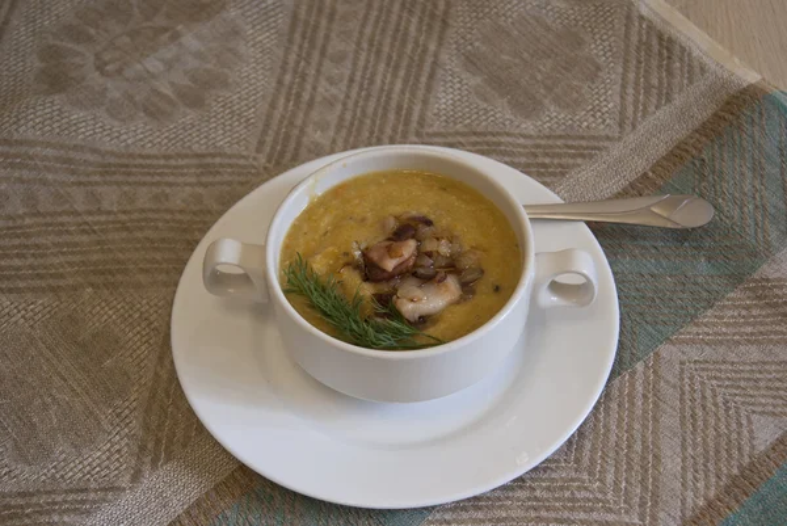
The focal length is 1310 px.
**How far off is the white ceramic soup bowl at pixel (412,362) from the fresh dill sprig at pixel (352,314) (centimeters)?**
Around 3.4cm, point to point.

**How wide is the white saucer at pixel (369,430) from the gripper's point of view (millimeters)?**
About 175mm.

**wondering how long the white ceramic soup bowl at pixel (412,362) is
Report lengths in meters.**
0.159m.

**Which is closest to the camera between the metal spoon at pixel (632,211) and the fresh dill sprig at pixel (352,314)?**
The fresh dill sprig, by the look of it.

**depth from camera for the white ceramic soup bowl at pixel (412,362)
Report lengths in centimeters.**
Roughly 51.4cm.

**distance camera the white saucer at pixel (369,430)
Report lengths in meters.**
Depth: 0.544m.

